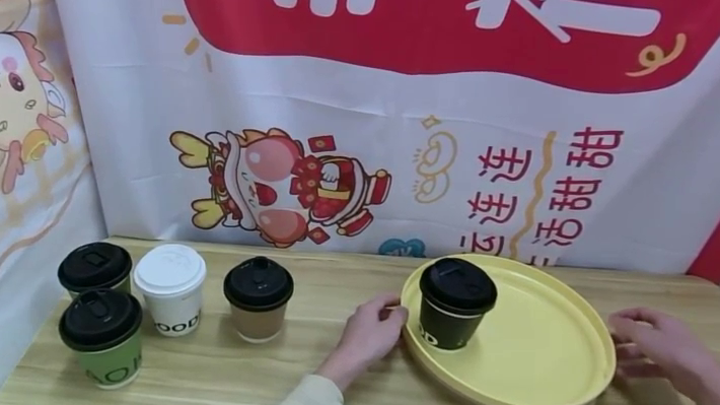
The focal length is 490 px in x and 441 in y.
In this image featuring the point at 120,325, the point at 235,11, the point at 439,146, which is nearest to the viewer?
the point at 120,325

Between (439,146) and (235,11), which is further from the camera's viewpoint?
(439,146)

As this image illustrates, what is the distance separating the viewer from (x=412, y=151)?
728mm

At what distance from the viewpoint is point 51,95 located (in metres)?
0.596

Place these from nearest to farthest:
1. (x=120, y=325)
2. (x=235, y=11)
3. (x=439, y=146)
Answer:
(x=120, y=325)
(x=235, y=11)
(x=439, y=146)

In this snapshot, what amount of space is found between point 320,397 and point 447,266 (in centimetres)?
22.9

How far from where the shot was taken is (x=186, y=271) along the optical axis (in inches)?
23.72

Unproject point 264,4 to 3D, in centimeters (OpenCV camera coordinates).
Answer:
(-11.8, -27.7, 58.5)

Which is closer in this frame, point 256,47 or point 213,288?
point 256,47

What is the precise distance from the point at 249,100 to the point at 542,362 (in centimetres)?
54.0

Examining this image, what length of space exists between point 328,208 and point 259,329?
0.236m

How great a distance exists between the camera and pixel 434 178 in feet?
2.525

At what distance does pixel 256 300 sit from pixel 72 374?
25.3cm

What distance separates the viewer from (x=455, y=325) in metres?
0.641

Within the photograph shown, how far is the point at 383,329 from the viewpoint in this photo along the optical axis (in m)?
0.610

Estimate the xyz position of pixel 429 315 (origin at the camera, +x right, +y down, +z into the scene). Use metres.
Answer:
(0.086, 0.158, 0.655)

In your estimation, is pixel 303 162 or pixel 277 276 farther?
pixel 303 162

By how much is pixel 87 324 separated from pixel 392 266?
47.2cm

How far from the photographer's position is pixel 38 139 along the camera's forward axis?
1.842 feet

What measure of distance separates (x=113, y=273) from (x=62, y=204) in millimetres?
165

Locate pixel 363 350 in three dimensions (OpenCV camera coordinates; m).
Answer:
(0.001, 0.184, 0.570)

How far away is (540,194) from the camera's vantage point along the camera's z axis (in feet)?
2.517

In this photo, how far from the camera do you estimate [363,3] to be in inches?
22.57
